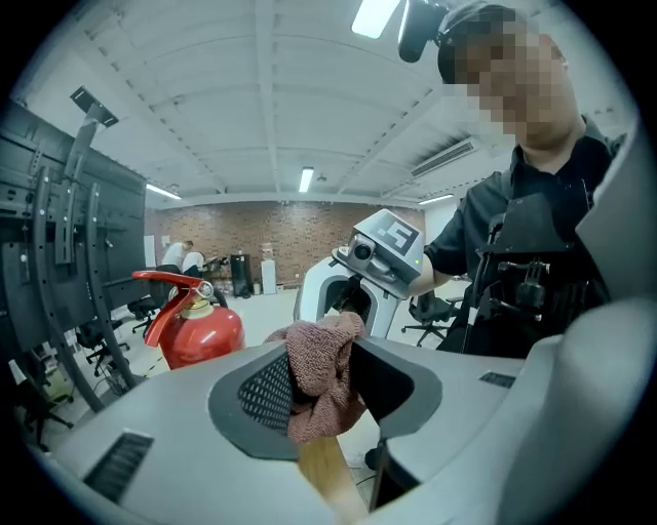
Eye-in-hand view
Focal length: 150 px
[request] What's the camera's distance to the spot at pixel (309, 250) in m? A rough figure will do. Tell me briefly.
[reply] About 4.2 m.
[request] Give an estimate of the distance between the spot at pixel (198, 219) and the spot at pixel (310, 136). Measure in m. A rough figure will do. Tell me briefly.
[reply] Close to 3.5 m.
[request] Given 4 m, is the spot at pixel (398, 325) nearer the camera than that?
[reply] Yes.
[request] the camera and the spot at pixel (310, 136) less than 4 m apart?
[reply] Yes.
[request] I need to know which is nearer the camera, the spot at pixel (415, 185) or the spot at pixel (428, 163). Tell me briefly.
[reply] It's the spot at pixel (428, 163).
